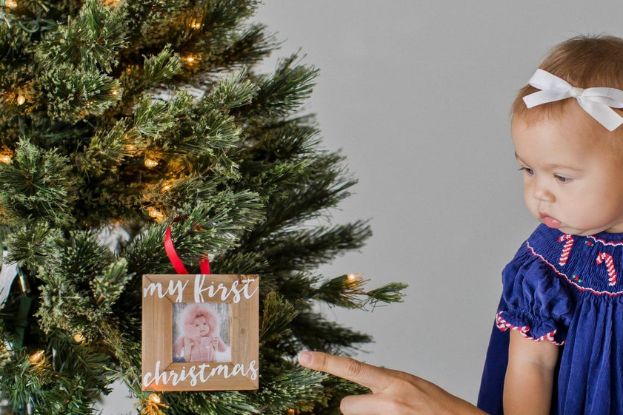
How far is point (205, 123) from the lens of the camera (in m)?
0.85

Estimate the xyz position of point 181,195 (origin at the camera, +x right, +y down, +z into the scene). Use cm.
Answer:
(-14, -1, 88)

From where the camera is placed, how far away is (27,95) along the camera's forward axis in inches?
33.5

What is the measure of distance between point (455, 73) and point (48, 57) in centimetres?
139

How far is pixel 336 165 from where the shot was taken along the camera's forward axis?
3.78 ft

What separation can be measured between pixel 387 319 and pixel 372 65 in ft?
2.28

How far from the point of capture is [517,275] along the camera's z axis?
41.8 inches

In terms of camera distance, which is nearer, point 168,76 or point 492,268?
point 168,76

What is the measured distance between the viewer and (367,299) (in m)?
1.10

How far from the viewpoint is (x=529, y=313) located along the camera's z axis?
40.3 inches

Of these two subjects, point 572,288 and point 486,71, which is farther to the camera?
point 486,71

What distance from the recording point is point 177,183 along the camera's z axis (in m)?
0.88

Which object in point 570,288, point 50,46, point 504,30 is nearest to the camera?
point 50,46

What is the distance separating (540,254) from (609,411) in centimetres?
23

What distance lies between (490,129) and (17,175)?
1.48m

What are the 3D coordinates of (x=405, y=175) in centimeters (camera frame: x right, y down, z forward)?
(25, -9, 211)

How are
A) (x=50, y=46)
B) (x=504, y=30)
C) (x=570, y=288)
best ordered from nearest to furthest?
(x=50, y=46) → (x=570, y=288) → (x=504, y=30)

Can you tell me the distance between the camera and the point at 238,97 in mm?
862

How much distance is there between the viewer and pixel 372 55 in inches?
80.5

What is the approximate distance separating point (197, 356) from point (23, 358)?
17 centimetres

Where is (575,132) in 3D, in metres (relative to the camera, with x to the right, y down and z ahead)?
(0.34, -0.10, 0.98)

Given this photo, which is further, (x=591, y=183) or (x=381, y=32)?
(x=381, y=32)

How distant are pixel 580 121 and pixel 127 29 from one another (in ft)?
1.83
